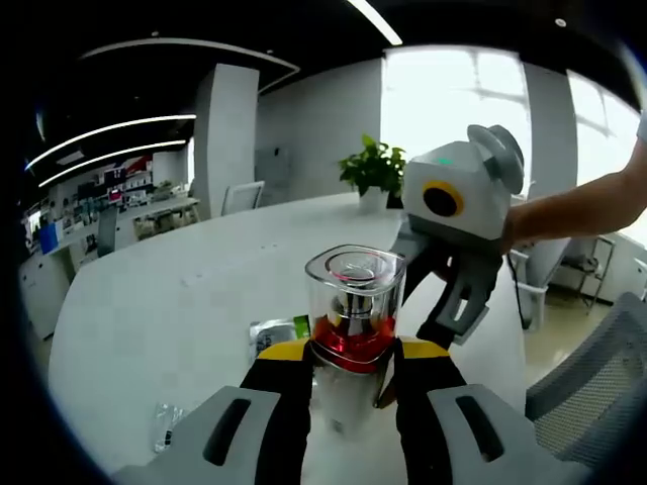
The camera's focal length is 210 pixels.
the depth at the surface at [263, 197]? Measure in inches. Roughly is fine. The surface at [263, 197] sits about 128 in away.
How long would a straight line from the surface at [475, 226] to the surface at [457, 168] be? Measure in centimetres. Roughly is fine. My estimate is 4 cm.
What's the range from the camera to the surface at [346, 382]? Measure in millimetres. Its depth is about 87 mm.
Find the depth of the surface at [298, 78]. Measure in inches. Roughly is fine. Depth: 92 in.
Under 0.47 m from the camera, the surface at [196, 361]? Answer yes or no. Yes.
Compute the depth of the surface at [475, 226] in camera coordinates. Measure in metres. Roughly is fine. Depth: 0.11 m.
